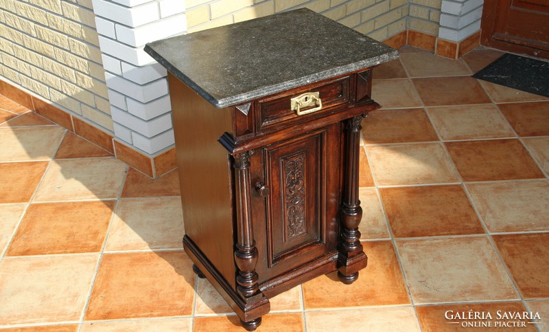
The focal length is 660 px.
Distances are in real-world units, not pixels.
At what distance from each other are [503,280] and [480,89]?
172cm

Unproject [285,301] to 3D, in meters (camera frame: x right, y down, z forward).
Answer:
(0.04, 0.51, 2.51)

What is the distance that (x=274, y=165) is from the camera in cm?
219

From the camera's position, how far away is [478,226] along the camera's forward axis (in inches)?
113

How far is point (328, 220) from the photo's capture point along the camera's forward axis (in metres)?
2.45

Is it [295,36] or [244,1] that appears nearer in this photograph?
[295,36]

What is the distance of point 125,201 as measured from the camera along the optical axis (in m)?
3.11

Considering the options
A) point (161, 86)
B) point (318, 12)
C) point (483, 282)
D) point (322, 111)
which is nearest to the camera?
point (322, 111)

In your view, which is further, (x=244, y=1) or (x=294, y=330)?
(x=244, y=1)

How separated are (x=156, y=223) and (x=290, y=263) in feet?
2.63

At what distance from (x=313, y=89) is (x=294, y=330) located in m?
0.88

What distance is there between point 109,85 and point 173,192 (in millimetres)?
594

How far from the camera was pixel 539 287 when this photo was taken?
8.30 ft

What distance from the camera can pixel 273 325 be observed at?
7.91 ft

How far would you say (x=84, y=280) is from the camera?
8.66 ft

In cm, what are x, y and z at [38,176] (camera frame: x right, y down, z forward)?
(-118, 5, 333)

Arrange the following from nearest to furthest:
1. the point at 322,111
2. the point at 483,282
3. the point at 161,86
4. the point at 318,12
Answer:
the point at 322,111 → the point at 483,282 → the point at 161,86 → the point at 318,12

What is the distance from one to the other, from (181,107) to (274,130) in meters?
0.41

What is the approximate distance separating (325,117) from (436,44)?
8.26ft

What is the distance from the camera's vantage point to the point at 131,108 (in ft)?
10.3

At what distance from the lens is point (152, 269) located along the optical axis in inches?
106

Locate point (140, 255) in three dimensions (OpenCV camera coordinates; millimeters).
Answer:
(-562, 373, 2775)

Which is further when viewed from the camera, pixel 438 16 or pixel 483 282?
pixel 438 16
